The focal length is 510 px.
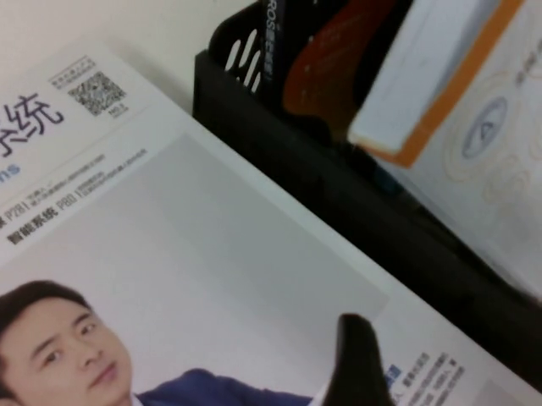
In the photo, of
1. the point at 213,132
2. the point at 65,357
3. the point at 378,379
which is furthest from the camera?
the point at 213,132

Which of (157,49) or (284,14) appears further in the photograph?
(157,49)

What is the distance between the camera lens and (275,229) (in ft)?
0.773

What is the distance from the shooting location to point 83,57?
0.265m

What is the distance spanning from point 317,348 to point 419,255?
0.199 ft

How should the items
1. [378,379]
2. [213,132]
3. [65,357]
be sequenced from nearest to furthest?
[378,379]
[65,357]
[213,132]

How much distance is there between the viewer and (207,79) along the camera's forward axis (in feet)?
0.819

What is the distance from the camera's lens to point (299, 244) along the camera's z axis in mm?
234

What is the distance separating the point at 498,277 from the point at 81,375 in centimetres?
16.9

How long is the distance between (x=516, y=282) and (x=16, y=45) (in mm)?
326

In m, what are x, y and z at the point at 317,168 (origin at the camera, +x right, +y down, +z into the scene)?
(0.022, -0.021, 0.234)

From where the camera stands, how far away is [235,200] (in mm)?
239

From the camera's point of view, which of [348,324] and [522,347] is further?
[522,347]

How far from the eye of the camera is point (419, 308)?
0.749 feet

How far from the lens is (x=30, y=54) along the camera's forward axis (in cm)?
33.7

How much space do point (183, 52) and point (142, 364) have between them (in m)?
0.236

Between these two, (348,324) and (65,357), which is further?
(65,357)

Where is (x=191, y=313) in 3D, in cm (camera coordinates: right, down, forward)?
(-3.2, 4.1, 20.9)

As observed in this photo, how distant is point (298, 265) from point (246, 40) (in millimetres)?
118

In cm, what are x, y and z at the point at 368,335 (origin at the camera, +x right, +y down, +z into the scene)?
(2.0, 2.4, 10.3)

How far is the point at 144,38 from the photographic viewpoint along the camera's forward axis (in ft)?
1.181

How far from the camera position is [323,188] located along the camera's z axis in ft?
0.783

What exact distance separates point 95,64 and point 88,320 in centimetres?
13.5
